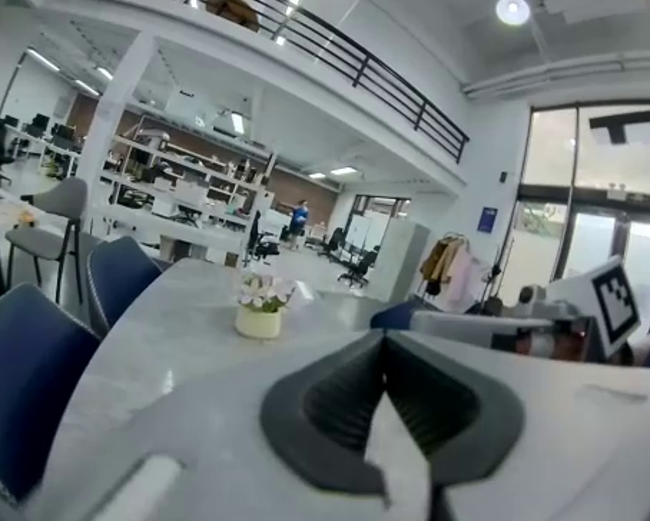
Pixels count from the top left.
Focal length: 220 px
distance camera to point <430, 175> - 319.4 centimeters
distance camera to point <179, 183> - 214.1 centimeters
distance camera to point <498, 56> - 225.0 centimeters
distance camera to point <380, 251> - 475.9 centimeters
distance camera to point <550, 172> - 210.7 centimeters
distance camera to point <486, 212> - 296.9 centimeters
